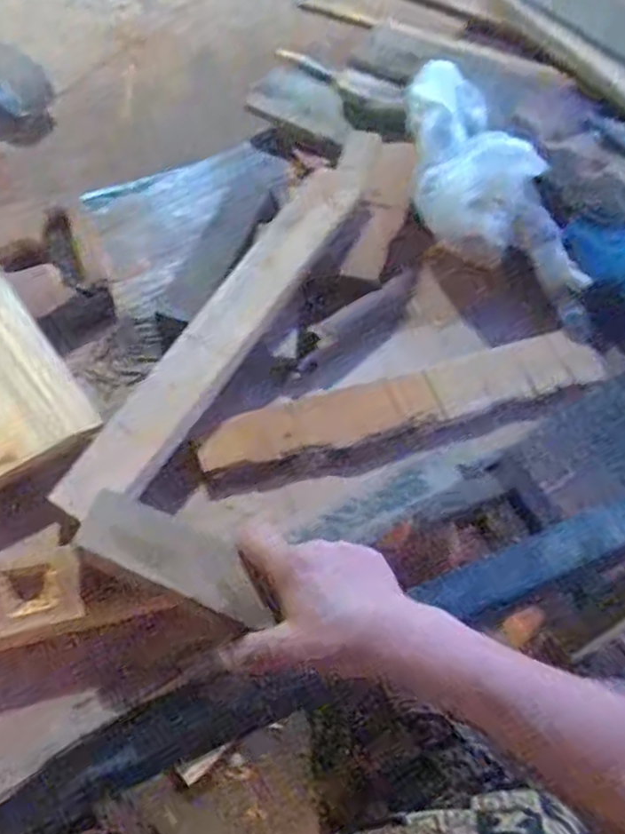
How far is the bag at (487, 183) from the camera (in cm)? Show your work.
Edges: (404, 91), (590, 286)
Real size ≈ 23.6 cm
Size in the image = √((590 − 404)² + (286 − 91)²) = 269 px
Focal length ≈ 700 px
Distance from the camera = focal length × real size ÷ size in the image = 700 × 23.6 ÷ 269 = 61.4 cm
